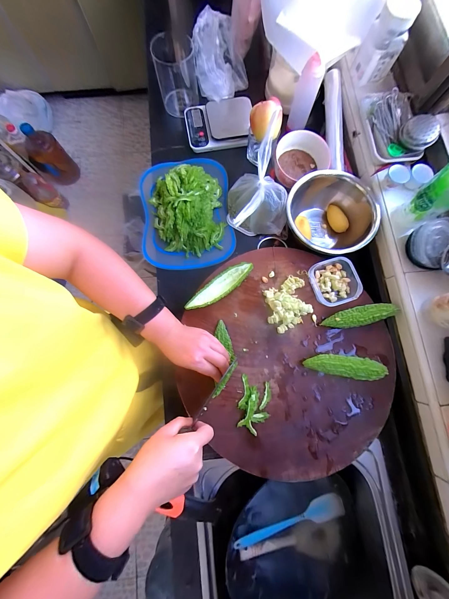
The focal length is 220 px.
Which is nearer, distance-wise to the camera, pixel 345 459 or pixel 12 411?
pixel 12 411

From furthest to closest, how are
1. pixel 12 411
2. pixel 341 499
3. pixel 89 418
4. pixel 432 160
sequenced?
pixel 341 499 → pixel 432 160 → pixel 89 418 → pixel 12 411

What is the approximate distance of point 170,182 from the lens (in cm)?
52.7

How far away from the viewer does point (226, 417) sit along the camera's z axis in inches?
16.10

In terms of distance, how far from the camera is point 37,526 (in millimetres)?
199

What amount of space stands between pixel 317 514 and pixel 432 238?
66.4 centimetres

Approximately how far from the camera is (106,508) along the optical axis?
241mm

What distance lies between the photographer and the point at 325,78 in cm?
55.8

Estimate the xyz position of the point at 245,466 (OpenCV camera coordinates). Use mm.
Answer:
(38, 299, 392)

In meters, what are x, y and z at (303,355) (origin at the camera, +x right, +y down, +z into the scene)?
(0.158, 0.113, 0.438)

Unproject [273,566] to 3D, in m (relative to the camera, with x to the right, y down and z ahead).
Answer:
(0.111, 0.611, 0.502)

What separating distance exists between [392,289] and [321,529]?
581mm

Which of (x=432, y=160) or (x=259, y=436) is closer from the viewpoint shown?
(x=259, y=436)

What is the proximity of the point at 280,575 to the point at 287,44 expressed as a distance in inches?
46.95

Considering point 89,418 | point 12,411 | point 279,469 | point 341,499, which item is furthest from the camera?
point 341,499

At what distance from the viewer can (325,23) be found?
19.30 inches

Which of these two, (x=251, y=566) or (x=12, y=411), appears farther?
(x=251, y=566)

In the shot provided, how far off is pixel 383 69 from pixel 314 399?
734 millimetres

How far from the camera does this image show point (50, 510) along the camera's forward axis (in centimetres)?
21.3

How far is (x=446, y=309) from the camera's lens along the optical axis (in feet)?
1.237

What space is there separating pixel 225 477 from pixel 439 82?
0.887 metres

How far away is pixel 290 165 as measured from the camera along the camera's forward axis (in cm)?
55.8

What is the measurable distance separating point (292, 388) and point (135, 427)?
325 mm
